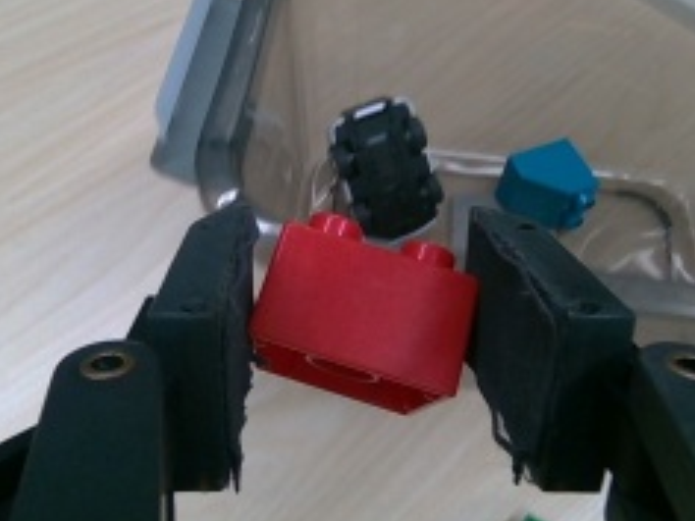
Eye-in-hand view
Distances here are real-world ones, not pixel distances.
Operator: How far from the point at <281, 460> is the point at <652, 516>?
Robot: Approximately 20.9 cm
Operator: Depth order question: does the point at <390, 484> come after the point at <643, 245> going away from the camera?
Robot: No
Operator: Camera-to-point at <516, 201> range?
Robot: Approximately 31.3 cm
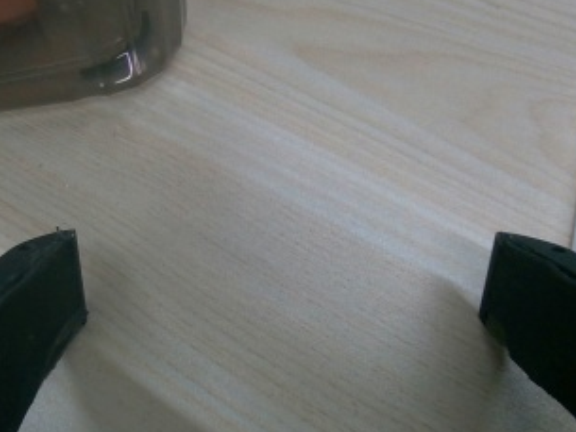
Operator: How far from the point at <280, 34> is the point at <503, 16>?
Robot: Approximately 8.1 cm
Operator: Depth order question: does the point at <363, 219> come after the point at <63, 249> going away from the camera?
Robot: Yes
Operator: Camera-to-point at <238, 70> range?
Robot: Approximately 13.4 cm
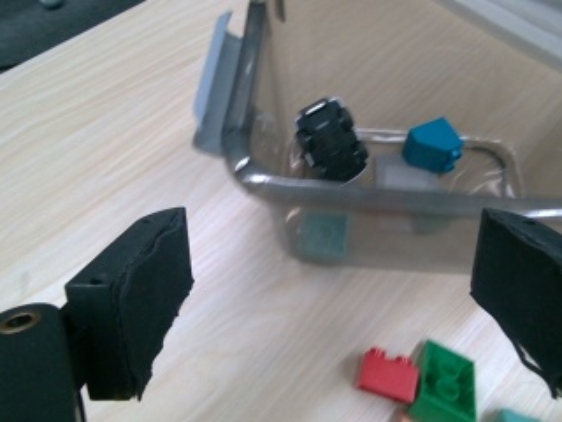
Operator: How far from the point at <108, 50> is the point at <518, 65>?
Robot: Approximately 41.5 cm
Operator: Depth order question: does the point at <518, 65> come after the point at <302, 29> going away from the camera?
Robot: Yes
Operator: Camera-to-point at <336, 88> range?
Robot: Approximately 33.1 cm
